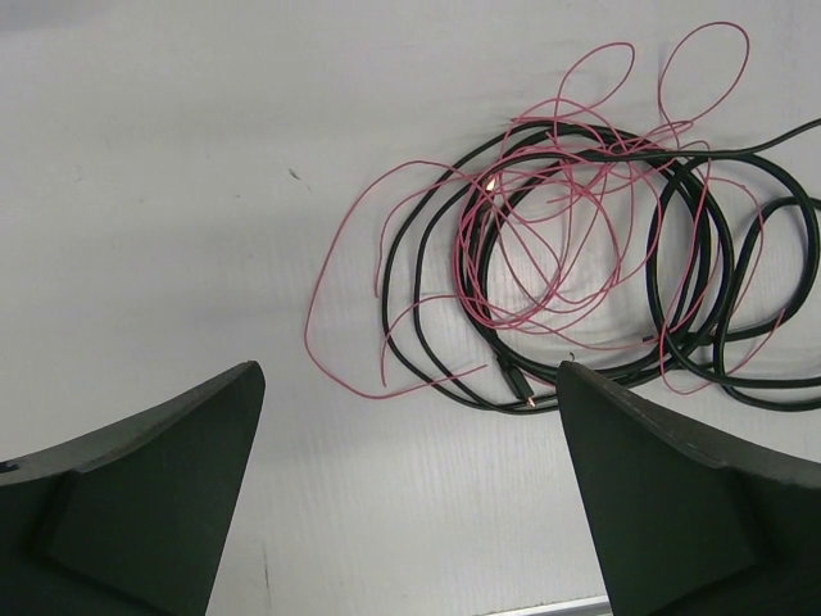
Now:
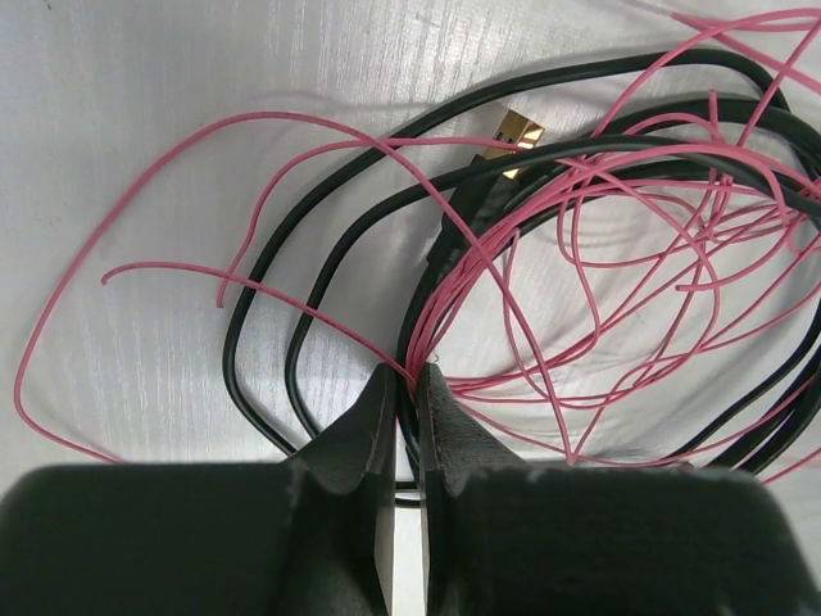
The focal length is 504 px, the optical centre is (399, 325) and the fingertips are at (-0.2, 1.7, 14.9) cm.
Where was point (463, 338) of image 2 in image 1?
[496, 283]
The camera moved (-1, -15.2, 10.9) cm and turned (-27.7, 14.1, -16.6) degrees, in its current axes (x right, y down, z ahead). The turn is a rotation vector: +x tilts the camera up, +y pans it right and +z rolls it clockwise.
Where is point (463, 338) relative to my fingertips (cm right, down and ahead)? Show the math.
Same point in image 1: (496, 283)
Lens distortion: small
Corrected for the turn = (496, 283) rotated by (27.7, -14.1, 16.6) degrees = (424, 29)
Shift in y = 29 - 338 = -309 px
Pixels from centre = 29 - 325 = -296 px
Depth = (focal length × move down - pixels from centre × move ahead) / shift = (504 × (-15.2) - (-296) × 10.9) / (-309) = (-7660.8 - (-3226.4)) / (-309) = -4434.4 / (-309) = 14.4 cm
Right of the camera = (x - centre x) × depth / focal length = (463 - 399) × 14.4 / 504 = 1.8 cm
Down from the camera = (y - centre y) × depth / focal length = (338 - 325) × 14.4 / 504 = 0.4 cm
From the fingertips = (right, down, depth) - fingertips = (1.8, 0.4, 14.4) - (-0.2, 1.7, 14.9) = (2.0, -1.3, -0.5) cm
Would the fingertips close on that exact spot? maybe
